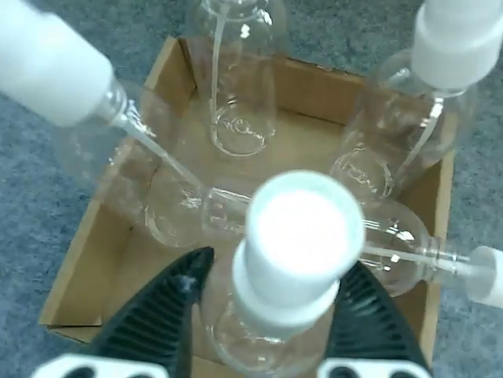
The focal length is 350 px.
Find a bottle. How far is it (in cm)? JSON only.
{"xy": [414, 110], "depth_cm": 11.8}
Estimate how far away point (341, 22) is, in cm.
24.7
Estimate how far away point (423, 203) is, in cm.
16.8
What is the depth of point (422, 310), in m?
0.14
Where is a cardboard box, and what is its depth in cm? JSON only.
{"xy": [112, 259], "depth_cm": 17.5}
